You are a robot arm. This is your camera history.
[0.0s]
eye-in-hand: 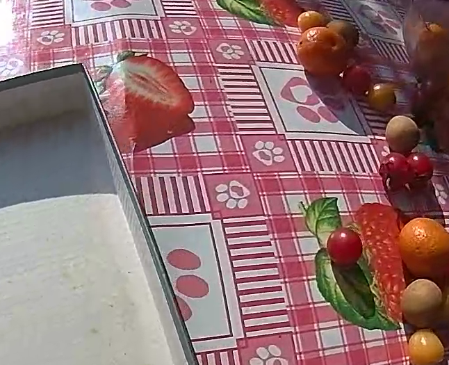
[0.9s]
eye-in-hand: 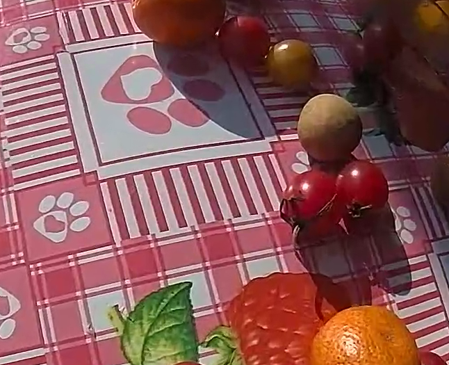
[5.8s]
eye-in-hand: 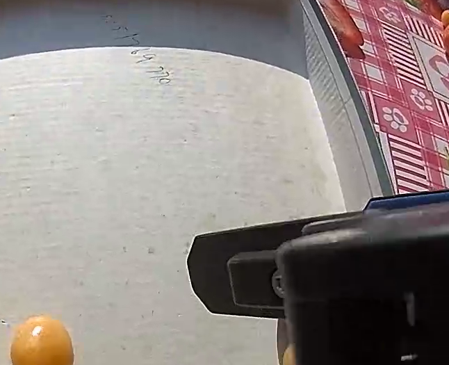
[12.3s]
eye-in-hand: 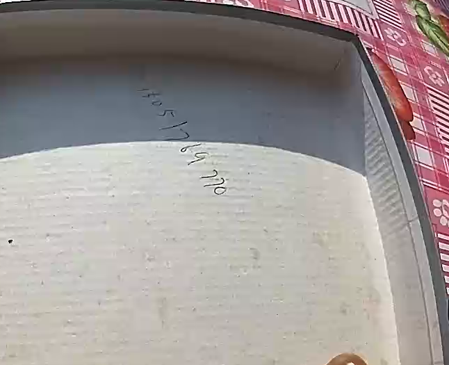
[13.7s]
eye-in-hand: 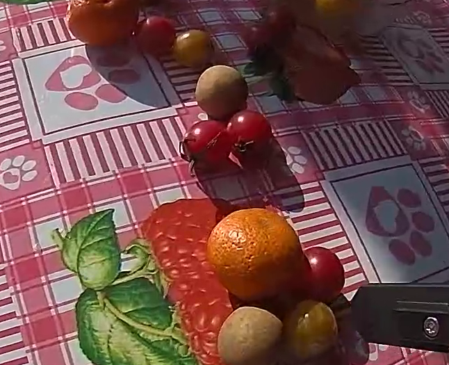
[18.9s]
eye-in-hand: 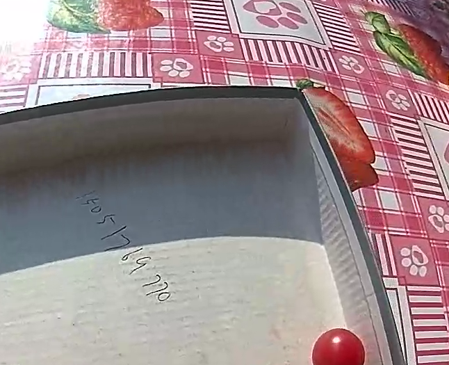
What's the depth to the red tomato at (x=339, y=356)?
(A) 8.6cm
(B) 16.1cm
(B) 16.1cm
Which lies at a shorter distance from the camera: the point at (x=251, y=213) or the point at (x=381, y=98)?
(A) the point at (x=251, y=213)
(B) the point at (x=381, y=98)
(A) the point at (x=251, y=213)
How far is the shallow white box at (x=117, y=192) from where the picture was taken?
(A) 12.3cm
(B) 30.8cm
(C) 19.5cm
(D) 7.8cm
(C) 19.5cm
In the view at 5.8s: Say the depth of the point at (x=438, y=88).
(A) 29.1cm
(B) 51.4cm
(A) 29.1cm
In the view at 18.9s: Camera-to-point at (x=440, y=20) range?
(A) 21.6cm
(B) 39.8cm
(B) 39.8cm
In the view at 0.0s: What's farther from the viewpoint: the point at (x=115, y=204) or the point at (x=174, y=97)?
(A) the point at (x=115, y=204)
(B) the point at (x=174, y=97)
(B) the point at (x=174, y=97)
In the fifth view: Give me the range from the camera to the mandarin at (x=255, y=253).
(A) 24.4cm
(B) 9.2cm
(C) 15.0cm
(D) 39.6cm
(C) 15.0cm
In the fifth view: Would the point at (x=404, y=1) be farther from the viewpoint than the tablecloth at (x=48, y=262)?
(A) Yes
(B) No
(A) Yes
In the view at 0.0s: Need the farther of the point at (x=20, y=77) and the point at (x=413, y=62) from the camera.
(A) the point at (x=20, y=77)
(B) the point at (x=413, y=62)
(B) the point at (x=413, y=62)
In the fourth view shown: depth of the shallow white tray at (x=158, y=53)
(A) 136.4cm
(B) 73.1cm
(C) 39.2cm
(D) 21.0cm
(D) 21.0cm
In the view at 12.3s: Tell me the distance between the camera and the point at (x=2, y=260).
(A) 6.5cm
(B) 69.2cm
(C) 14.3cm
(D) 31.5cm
(C) 14.3cm
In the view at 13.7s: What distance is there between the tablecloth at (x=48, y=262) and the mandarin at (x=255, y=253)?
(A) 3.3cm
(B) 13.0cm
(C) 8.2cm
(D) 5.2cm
(C) 8.2cm
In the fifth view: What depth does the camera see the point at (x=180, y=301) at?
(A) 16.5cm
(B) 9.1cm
(A) 16.5cm
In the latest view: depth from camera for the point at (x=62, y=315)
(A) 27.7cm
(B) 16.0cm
(B) 16.0cm
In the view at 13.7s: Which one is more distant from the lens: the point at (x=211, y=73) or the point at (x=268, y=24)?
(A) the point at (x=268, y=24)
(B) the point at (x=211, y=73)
(A) the point at (x=268, y=24)
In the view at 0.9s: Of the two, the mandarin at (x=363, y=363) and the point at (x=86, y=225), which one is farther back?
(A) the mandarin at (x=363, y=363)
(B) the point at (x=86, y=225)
(B) the point at (x=86, y=225)
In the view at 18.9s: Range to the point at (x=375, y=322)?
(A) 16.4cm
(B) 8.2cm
(A) 16.4cm
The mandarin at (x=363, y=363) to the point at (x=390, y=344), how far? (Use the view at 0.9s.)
1.1cm.
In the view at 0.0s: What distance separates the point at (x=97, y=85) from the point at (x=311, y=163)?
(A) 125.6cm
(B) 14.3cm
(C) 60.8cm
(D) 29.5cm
(B) 14.3cm
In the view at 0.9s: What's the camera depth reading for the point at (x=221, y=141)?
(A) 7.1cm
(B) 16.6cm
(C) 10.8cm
(B) 16.6cm
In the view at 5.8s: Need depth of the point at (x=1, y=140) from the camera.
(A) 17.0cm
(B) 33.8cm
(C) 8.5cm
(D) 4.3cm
(A) 17.0cm
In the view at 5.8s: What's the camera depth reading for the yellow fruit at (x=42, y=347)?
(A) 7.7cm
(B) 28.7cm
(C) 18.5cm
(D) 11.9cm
(D) 11.9cm
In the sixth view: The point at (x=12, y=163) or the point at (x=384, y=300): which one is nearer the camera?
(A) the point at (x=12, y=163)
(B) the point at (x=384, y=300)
(B) the point at (x=384, y=300)
